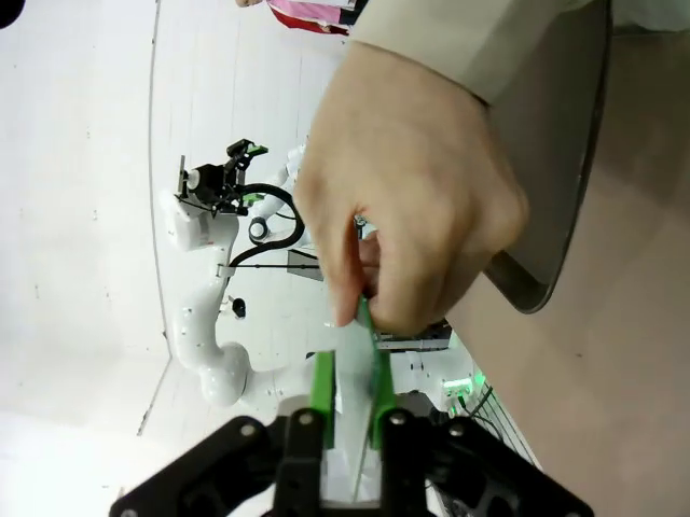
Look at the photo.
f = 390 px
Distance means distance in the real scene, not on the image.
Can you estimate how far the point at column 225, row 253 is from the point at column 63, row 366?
3.55 metres
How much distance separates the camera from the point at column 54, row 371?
3.02 metres
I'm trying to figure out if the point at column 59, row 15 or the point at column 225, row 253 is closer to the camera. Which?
the point at column 225, row 253
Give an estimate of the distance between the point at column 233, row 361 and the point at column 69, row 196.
2.97 metres
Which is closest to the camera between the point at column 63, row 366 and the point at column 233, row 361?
the point at column 233, row 361
